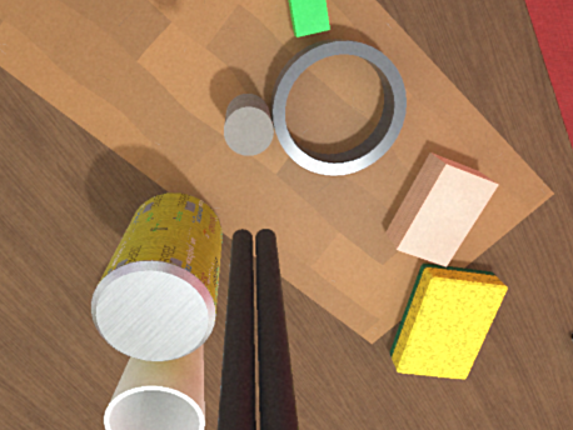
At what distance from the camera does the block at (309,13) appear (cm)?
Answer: 28.0 centimetres.
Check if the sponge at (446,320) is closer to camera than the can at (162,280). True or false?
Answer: False.
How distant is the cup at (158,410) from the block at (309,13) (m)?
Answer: 0.307 metres.
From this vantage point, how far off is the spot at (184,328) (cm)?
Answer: 26.3 centimetres.
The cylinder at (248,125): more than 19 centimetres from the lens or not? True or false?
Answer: True.
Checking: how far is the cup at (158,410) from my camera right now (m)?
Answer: 0.334 metres.
